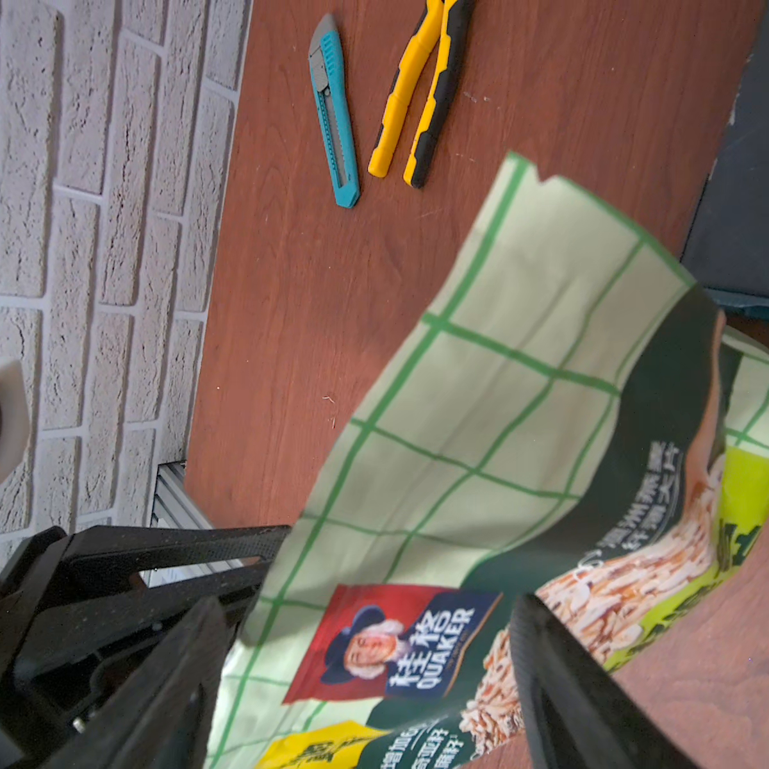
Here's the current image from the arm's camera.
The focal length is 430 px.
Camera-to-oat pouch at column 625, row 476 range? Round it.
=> roughly 4 in
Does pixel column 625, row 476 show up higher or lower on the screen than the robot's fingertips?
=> higher
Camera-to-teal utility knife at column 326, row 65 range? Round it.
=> roughly 15 in
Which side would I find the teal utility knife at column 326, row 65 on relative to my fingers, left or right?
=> left
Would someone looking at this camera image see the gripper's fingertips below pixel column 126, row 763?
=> no
